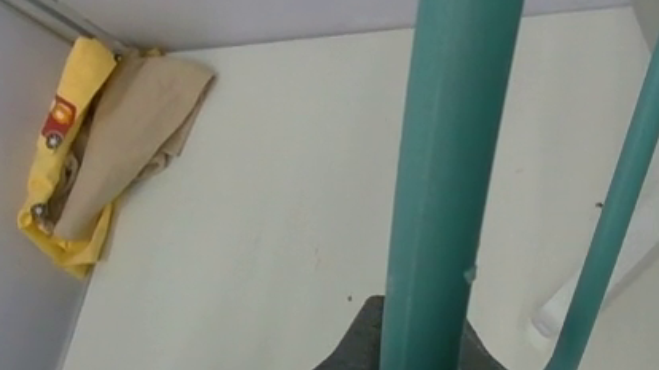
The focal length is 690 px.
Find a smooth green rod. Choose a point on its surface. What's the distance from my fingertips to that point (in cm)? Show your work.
Where the fingertips would meet: at (412, 309), depth ≈ 15.0 cm
Smooth green rod: at (454, 193), depth ≈ 7.5 cm
Ahead = object depth − fingertip depth = 7.5 − 15.0 = -7.5 cm
Right of the fingertips ≈ 0.5 cm
Down from the fingertips ≈ -2.1 cm
Straight-line distance = √(ahead² + right² + down²) = √((-7.5)² + 0.5² + (-2.1)²) = 7.8 cm
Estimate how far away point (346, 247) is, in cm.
65.6
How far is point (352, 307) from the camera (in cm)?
63.1
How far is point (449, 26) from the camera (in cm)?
6.8
